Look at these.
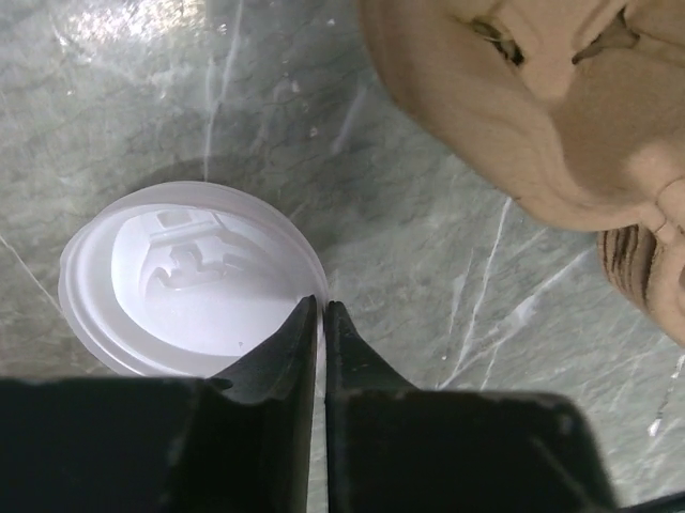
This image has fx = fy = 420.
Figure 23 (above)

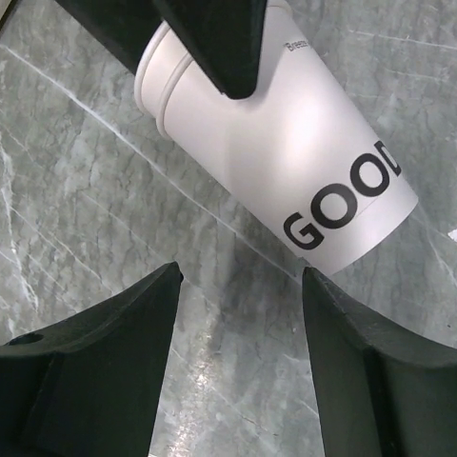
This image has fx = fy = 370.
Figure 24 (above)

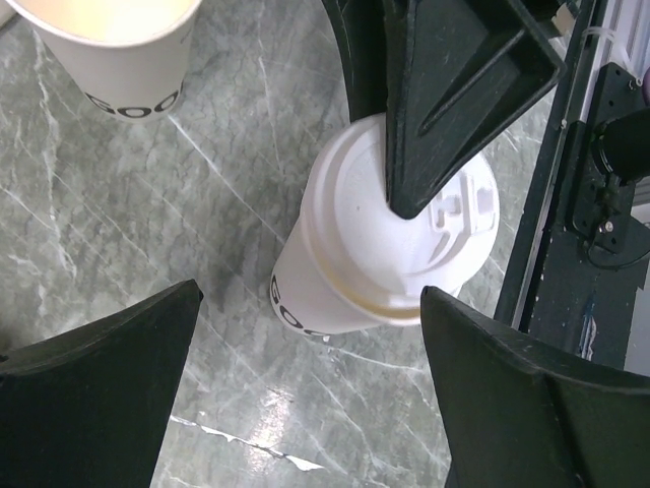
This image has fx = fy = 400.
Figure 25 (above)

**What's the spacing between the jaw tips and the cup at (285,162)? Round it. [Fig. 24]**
approx 2 inches

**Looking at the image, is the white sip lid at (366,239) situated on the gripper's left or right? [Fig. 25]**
I'd say right.

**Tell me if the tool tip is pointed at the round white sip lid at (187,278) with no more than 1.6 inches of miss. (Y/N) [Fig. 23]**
N

